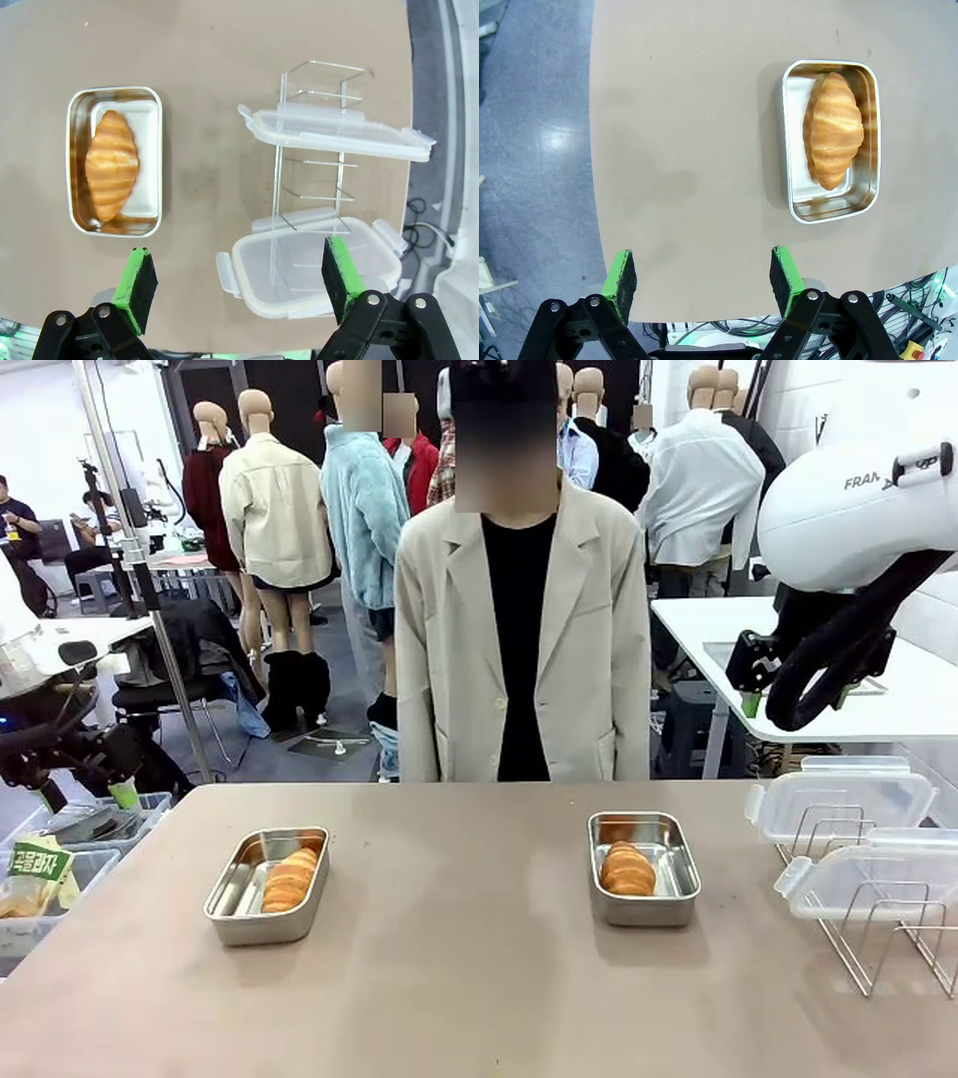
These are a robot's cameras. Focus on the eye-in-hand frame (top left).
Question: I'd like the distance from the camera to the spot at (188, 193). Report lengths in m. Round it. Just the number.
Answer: 0.41

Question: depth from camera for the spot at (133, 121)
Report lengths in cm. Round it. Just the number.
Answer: 39

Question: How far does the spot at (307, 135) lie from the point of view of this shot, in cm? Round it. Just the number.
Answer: 25

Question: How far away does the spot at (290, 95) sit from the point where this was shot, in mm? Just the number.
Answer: 394

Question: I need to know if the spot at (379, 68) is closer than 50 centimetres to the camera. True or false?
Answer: true

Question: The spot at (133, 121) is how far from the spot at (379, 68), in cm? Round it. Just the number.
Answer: 36

